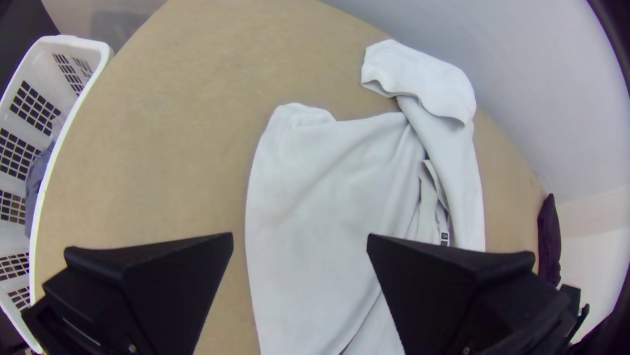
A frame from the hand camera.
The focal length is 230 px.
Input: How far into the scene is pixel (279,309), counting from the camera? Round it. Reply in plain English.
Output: Looking through the camera, pixel (279,309) is about 7 inches away.
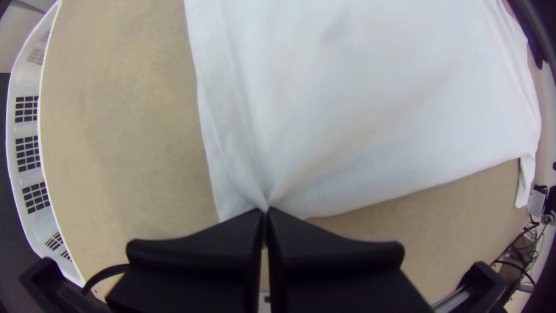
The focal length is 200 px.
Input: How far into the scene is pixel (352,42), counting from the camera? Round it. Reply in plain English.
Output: Looking through the camera, pixel (352,42) is about 4 inches away.
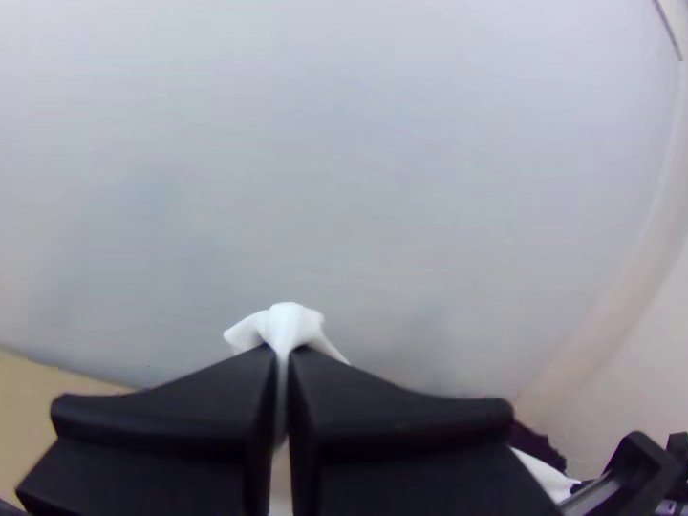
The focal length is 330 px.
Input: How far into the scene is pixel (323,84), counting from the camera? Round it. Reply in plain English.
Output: Looking through the camera, pixel (323,84) is about 12 inches away.
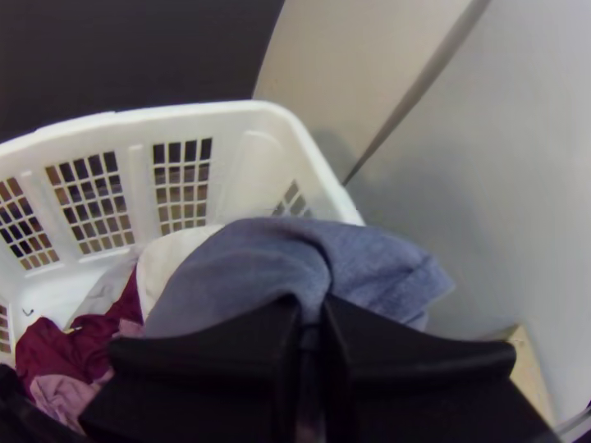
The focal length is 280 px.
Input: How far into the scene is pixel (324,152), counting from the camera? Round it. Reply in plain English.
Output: Looking through the camera, pixel (324,152) is about 26 inches away.
